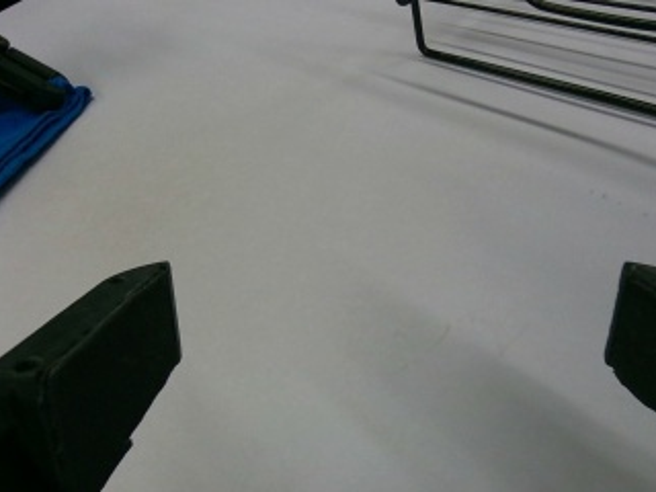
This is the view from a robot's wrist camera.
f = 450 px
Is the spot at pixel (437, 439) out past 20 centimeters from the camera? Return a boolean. false
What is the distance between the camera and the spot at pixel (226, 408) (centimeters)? 15.3 centimeters
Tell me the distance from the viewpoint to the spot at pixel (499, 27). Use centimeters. 24.6 centimeters
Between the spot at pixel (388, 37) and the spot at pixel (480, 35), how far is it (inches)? 2.2 inches
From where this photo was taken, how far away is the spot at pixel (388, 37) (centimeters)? 27.0 centimeters
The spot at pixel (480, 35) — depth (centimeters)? 24.6 centimeters
